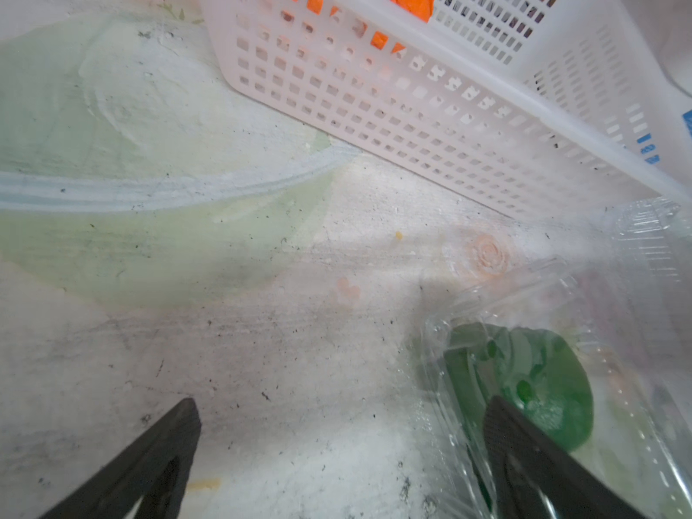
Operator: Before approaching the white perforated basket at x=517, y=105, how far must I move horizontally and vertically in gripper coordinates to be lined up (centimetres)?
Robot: Right by 8.2 centimetres and up by 8.3 centimetres.
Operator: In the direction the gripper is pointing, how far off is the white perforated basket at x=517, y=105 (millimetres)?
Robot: 92 millimetres.
